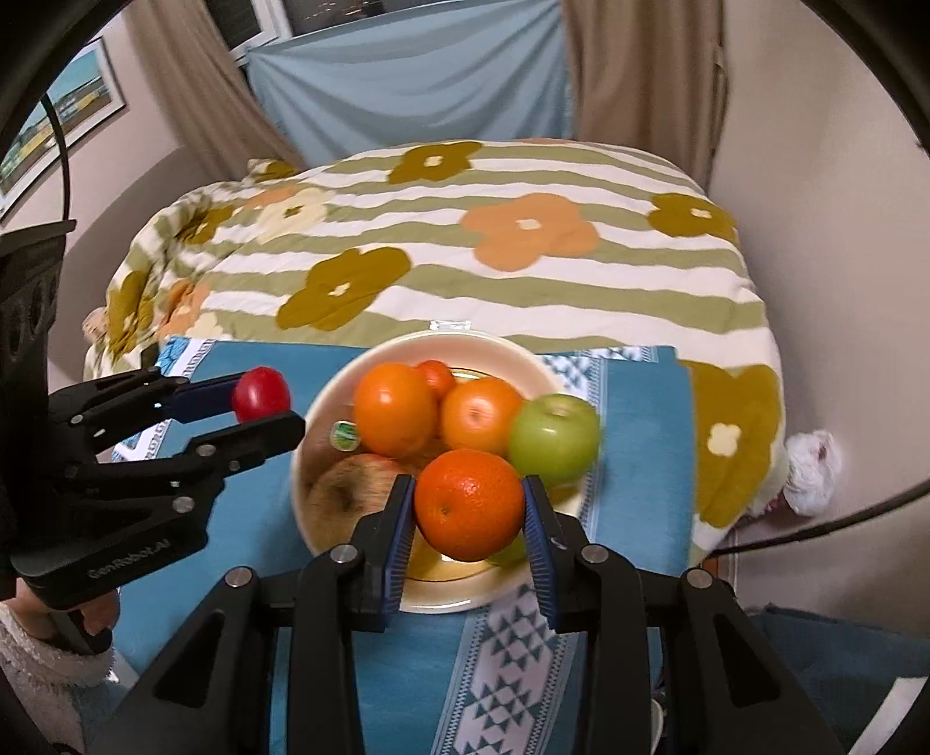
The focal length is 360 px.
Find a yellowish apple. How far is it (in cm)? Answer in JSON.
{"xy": [348, 488], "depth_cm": 18.4}
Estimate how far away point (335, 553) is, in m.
0.08
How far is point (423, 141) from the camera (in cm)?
118.4
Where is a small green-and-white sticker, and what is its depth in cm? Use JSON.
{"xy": [343, 436], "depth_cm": 22.8}
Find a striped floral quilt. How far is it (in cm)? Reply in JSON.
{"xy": [465, 261], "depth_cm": 64.2}
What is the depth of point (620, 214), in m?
0.66
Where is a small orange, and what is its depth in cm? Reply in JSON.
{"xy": [468, 504], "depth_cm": 9.9}
